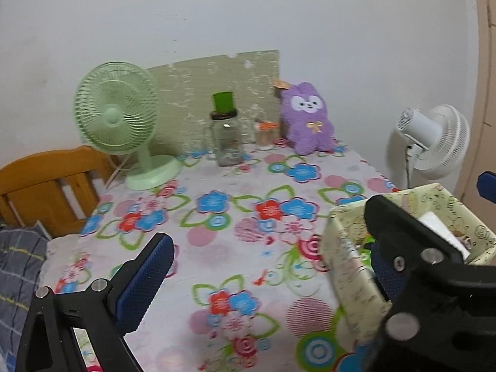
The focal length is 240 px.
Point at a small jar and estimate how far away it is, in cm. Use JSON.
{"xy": [267, 135], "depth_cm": 67.0}
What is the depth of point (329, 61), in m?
0.70
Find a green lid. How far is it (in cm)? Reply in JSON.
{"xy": [223, 102], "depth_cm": 55.8}
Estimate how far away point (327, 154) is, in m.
0.64
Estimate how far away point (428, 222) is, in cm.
24.1
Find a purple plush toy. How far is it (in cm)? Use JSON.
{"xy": [309, 120], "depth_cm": 63.3}
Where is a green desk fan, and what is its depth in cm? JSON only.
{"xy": [122, 122], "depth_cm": 42.3}
